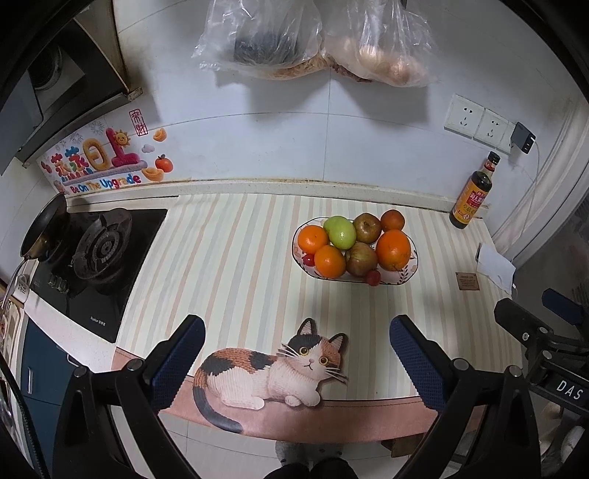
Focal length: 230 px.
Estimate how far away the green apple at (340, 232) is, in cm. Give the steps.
Actual span: about 5.1 cm
Edges: (329, 238), (353, 226)
Apparent span = sqrt((353 - 329)^2 + (238 - 226)^2) = 27 px
Depth = focal length * actual span / apparent span = 230 * 5.1 / 27 = 43.4 cm
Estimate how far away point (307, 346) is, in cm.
37.5
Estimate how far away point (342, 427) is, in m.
0.289
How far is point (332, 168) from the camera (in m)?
0.519
